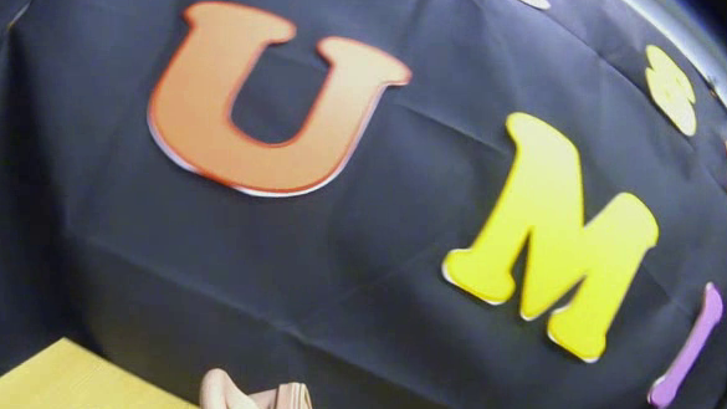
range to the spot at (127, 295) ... 41 cm.
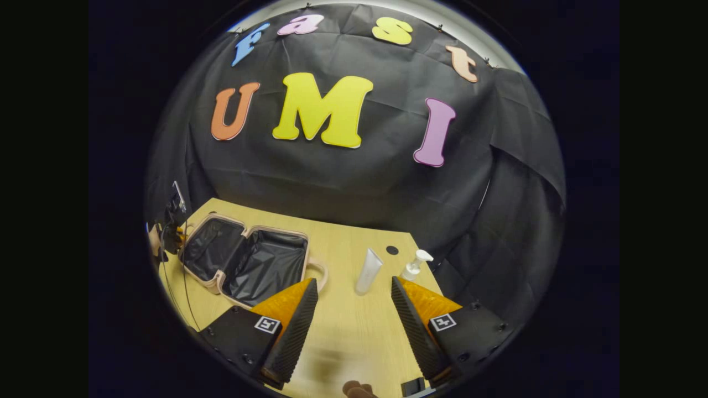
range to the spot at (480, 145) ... 65 cm.
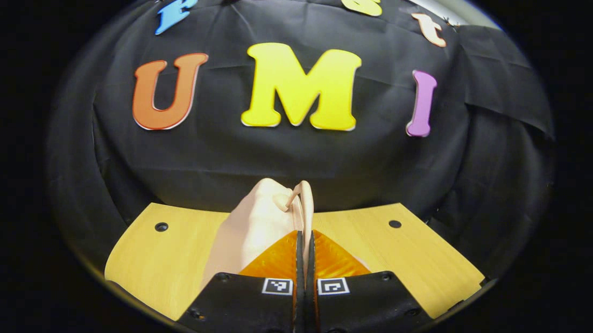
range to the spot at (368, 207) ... 61 cm.
